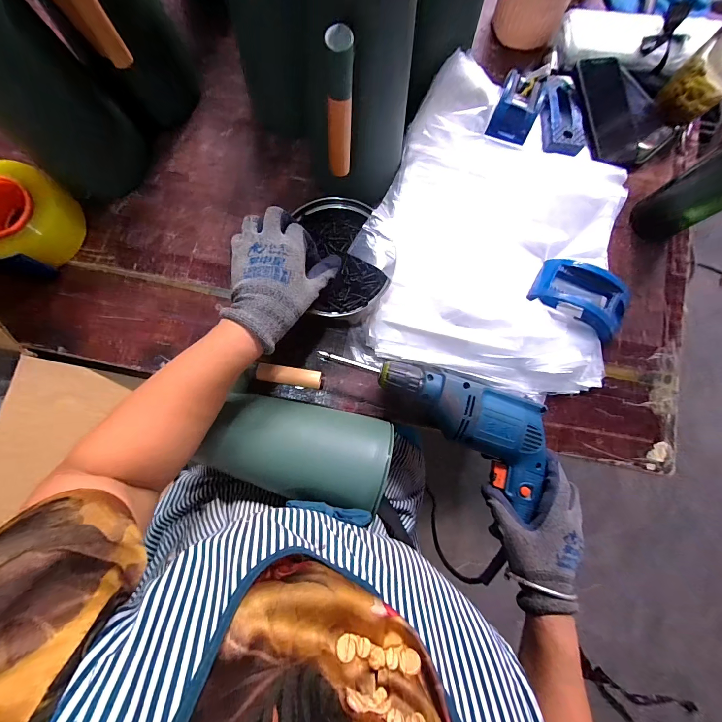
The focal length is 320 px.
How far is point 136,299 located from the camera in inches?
17.22

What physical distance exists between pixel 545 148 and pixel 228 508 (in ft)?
2.211

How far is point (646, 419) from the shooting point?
43.7cm

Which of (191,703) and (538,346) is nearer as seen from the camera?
(191,703)

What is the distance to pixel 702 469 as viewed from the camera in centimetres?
103.9

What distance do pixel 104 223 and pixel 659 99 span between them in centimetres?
85.2

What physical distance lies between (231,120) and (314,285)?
1.128 ft

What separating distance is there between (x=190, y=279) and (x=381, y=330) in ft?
0.913

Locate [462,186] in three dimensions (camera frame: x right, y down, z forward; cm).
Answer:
(14.5, -25.1, 45.4)

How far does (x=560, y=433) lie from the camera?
0.432 m

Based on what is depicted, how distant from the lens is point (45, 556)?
6.53 inches

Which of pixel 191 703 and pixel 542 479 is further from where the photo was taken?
pixel 542 479

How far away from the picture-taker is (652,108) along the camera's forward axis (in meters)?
0.495

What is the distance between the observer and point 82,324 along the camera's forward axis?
1.419ft

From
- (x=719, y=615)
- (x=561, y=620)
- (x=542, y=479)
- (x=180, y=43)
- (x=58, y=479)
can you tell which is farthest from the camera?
(x=719, y=615)

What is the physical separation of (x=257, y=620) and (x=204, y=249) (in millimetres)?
439

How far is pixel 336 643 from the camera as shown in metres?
0.189

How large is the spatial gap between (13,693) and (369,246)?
0.403 meters

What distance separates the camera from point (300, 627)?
0.184 m

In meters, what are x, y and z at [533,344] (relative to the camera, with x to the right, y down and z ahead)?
(0.233, -0.022, 0.428)

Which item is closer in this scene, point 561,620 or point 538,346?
point 561,620

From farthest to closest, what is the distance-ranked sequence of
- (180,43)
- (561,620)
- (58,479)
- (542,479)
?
(180,43) → (542,479) → (561,620) → (58,479)

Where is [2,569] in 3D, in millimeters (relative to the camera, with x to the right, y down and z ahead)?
(-177, 103, 156)
